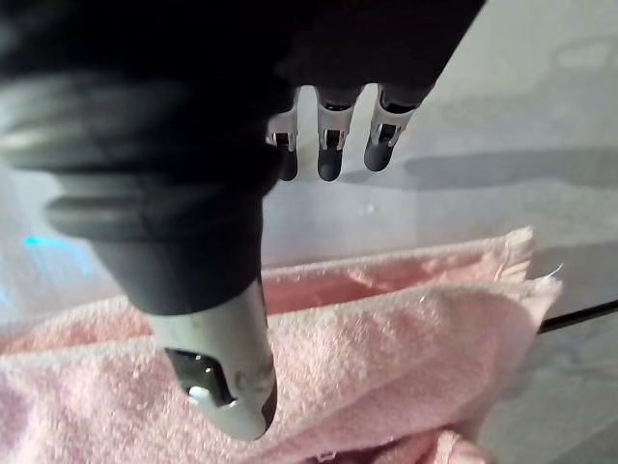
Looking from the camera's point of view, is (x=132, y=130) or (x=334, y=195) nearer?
(x=132, y=130)

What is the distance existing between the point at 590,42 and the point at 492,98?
102 mm

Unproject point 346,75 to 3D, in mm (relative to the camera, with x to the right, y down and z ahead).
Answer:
(10, -39, 68)

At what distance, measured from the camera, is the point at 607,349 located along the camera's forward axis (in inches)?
10.73

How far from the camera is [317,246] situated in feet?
0.728

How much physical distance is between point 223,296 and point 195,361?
2.0 cm

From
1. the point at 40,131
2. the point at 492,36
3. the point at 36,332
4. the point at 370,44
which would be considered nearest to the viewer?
the point at 40,131

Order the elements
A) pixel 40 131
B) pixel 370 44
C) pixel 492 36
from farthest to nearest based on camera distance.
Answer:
pixel 492 36
pixel 370 44
pixel 40 131

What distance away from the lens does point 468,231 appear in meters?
0.238

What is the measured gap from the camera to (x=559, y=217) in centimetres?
24.8

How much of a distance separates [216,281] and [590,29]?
35.6 cm

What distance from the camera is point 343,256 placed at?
226mm

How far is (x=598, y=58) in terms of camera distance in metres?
0.235

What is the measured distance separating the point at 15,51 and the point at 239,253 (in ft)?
0.148

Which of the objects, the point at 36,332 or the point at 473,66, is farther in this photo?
the point at 473,66

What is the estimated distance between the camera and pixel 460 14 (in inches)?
2.50

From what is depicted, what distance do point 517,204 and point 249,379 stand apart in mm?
259

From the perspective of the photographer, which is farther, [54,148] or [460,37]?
[460,37]

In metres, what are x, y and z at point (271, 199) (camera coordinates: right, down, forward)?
(-0.022, -0.031, 0.214)

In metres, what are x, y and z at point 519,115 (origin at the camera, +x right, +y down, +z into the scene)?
(0.174, -0.101, 0.233)

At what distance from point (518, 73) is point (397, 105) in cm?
17.7

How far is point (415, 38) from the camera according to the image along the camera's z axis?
6.5 cm

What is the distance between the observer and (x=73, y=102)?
3.9cm
